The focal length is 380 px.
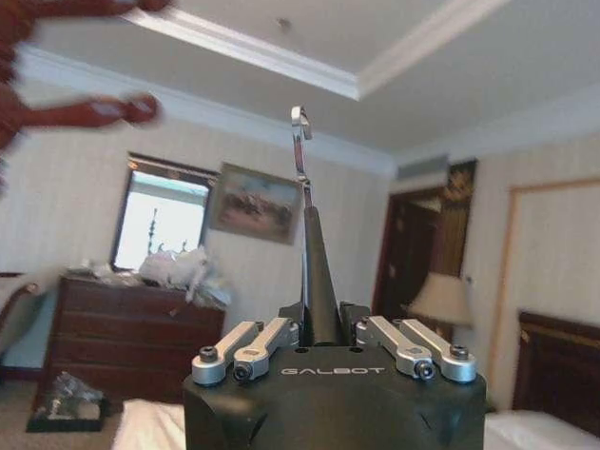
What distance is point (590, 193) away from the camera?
206.3 cm

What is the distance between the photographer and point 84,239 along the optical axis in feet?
9.780

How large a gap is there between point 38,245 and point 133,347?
3.659ft

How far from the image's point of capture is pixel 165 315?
2729 mm

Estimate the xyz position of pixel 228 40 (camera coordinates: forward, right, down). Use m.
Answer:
(2.408, -0.457, -1.185)

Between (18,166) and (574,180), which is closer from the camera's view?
(574,180)

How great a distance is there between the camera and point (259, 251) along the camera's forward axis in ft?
11.439

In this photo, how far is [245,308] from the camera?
3.429 m

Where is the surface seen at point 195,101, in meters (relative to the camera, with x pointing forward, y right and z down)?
(3.307, -0.920, -1.089)

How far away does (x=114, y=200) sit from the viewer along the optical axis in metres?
3.067

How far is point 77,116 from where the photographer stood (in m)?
0.327

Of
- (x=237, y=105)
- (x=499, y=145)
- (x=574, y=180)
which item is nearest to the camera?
(x=574, y=180)

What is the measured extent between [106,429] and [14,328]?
0.871m

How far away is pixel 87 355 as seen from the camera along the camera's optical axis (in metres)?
2.543

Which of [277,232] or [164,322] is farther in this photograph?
[277,232]

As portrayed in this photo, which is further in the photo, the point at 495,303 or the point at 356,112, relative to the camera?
the point at 356,112

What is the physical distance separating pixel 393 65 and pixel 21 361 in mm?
3392

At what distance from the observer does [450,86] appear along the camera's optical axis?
2381 mm

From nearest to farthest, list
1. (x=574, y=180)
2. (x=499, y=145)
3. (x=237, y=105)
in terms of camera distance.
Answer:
(x=574, y=180) < (x=499, y=145) < (x=237, y=105)

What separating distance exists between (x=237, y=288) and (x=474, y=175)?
2.203 m

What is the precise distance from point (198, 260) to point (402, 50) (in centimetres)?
202.6

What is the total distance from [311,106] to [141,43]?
1301 millimetres

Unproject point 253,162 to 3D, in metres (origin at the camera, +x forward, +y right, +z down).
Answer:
(3.490, -0.430, -0.582)
